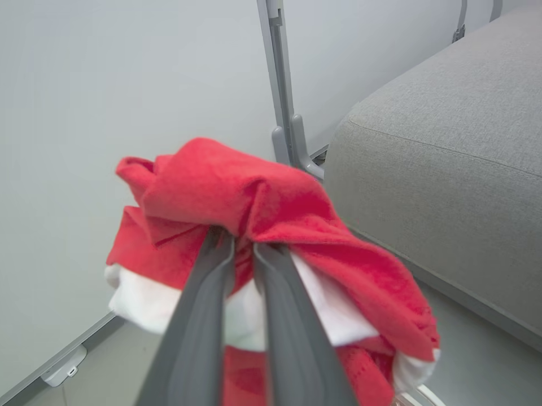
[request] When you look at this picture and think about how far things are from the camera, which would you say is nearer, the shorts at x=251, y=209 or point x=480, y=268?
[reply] the shorts at x=251, y=209
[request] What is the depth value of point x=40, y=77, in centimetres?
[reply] 35.7 cm
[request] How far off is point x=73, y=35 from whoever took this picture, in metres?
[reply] 0.364 m
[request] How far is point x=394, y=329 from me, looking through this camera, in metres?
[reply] 0.094 m
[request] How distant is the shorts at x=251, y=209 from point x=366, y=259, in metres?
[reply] 0.045 m
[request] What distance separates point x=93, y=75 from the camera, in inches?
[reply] 15.8 in
